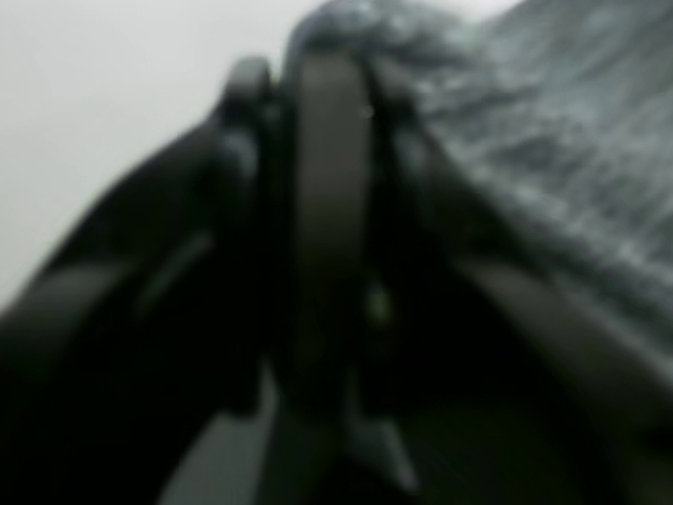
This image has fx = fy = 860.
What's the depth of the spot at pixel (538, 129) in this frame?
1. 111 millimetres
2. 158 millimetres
2
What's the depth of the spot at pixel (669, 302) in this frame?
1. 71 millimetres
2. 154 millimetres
2
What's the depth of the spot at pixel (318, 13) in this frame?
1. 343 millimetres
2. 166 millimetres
2
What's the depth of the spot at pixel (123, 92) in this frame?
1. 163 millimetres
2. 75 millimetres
1
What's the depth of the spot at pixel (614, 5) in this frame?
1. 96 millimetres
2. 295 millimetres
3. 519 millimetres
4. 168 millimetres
4
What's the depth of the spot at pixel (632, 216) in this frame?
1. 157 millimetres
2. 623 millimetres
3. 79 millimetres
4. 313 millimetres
1
